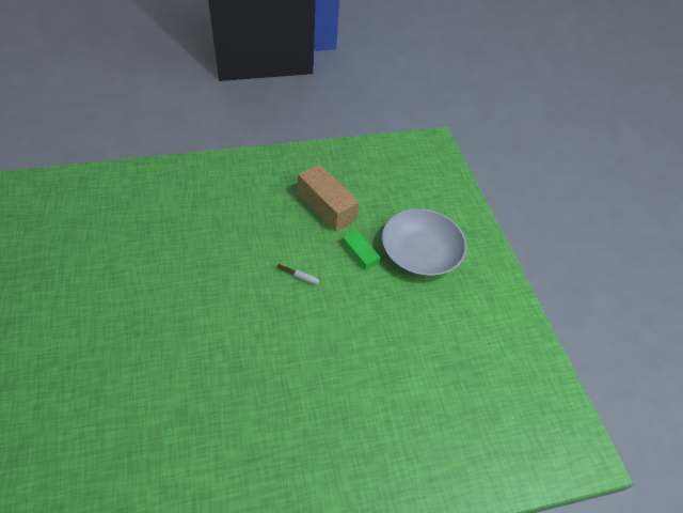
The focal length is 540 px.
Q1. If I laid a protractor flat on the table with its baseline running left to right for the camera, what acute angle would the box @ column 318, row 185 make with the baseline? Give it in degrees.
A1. 51°.

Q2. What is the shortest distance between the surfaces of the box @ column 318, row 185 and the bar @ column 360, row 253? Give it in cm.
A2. 2.3 cm.

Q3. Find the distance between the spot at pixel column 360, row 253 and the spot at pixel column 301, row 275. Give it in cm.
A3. 9.5 cm.

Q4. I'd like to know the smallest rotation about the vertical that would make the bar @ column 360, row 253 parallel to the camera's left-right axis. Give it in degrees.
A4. 56°.

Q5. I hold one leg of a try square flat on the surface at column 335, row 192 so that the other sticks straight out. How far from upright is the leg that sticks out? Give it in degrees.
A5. 0°.

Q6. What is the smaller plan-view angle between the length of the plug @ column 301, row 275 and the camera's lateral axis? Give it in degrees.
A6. 24°.

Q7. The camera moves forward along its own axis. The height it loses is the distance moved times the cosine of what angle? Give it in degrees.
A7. 37°.

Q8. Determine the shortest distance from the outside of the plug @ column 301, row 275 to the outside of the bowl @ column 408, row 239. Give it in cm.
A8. 10.9 cm.

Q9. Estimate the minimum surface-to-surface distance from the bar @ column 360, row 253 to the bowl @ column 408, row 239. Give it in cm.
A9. 1.3 cm.

